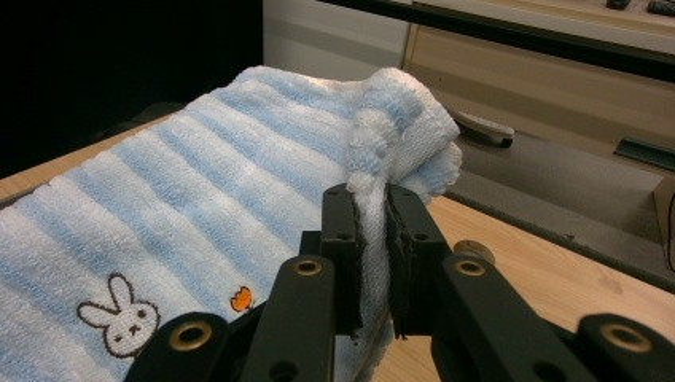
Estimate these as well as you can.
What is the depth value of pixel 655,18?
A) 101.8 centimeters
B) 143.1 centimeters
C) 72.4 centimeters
A
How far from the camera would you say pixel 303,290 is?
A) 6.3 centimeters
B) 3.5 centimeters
A
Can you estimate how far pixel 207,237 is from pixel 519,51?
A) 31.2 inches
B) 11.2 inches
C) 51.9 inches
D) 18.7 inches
C
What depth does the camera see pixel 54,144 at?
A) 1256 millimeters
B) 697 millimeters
A
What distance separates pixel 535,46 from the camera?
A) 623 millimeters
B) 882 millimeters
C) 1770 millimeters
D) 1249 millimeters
B
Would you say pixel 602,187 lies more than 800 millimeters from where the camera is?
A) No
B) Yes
B
